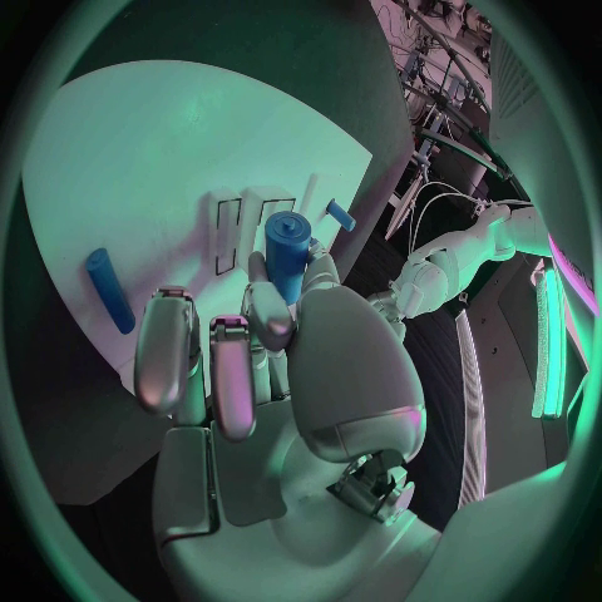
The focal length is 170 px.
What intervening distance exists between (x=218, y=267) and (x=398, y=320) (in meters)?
0.357

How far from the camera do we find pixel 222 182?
100mm

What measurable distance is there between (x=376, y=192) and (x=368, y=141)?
21.2 centimetres

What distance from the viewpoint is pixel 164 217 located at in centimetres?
8.1

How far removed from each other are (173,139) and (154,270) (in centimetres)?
7.0

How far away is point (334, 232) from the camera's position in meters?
0.315

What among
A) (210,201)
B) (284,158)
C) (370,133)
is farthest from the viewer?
(370,133)

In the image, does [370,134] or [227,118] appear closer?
[227,118]

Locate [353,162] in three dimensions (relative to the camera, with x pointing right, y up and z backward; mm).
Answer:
(84, 165, -211)

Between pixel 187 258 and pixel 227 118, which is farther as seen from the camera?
pixel 187 258

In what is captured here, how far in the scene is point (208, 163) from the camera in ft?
0.278

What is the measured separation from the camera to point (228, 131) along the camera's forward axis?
8.1 cm

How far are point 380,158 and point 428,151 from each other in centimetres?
111.4

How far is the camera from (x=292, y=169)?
0.142 metres

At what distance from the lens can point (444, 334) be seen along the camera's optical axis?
1698 millimetres

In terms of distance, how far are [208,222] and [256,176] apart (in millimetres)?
47

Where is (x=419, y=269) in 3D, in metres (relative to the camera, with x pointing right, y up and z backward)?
(0.257, 0.053, -0.296)

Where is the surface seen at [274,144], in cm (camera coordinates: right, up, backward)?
(-1.8, 9.8, -11.1)

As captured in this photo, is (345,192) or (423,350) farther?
(423,350)

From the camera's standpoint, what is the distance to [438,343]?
5.108 feet

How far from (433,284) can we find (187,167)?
395 mm

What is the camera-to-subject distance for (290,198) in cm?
13.8

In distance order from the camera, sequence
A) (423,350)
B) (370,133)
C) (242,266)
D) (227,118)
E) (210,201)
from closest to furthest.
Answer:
(227,118) < (210,201) < (242,266) < (370,133) < (423,350)
